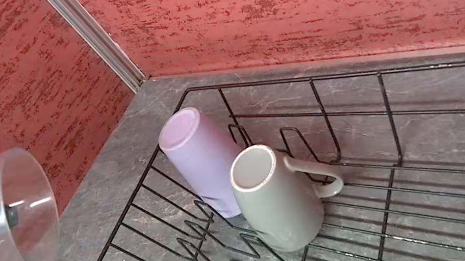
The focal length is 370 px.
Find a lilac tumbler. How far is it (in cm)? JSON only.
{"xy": [199, 148], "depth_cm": 41.7}
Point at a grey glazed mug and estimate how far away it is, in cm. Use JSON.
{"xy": [279, 197], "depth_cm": 35.8}
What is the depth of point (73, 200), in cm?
73.8
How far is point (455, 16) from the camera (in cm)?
48.2
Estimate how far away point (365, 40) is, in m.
0.569
